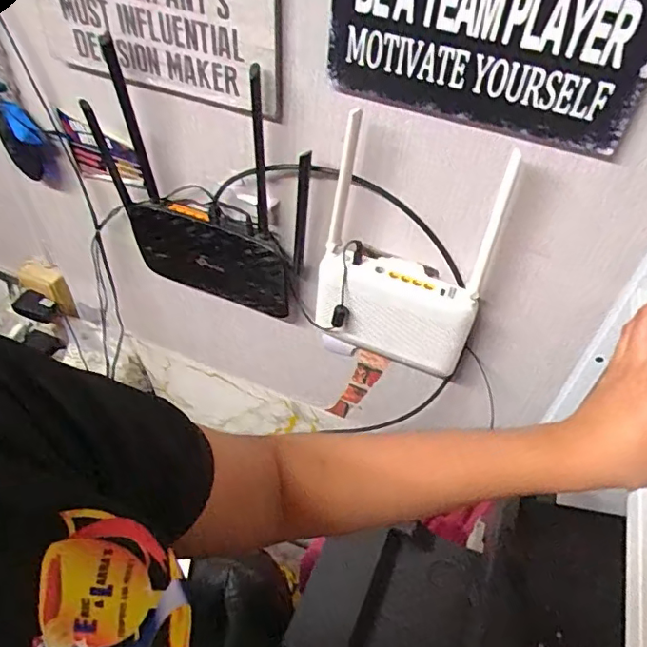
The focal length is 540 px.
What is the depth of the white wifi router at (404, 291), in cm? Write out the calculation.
Endpoints: (512, 151), (456, 367)
Actual size ≈ 24.0 cm
Apparent size = sqrt((512 - 456)^2 + (367 - 151)^2) = 223 px
Depth = focal length * actual size / apparent size = 540 * 24.0 / 223 = 58.1 cm
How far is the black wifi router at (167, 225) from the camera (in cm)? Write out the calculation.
Endpoints: (254, 63), (254, 310)
Actual size ≈ 29.8 cm
Apparent size = 310 - 63 = 247 px
Depth = focal length * actual size / apparent size = 540 * 29.8 / 247 = 65.1 cm
